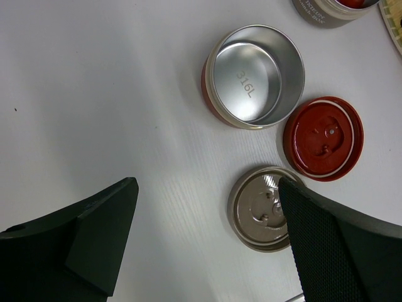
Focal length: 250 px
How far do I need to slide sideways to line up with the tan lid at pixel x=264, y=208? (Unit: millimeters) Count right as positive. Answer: 79
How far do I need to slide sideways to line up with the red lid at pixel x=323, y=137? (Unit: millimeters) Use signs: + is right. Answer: 166
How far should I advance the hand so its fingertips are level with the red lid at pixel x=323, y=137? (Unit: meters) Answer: 0.157
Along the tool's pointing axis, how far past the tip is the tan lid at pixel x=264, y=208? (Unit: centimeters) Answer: 7.4
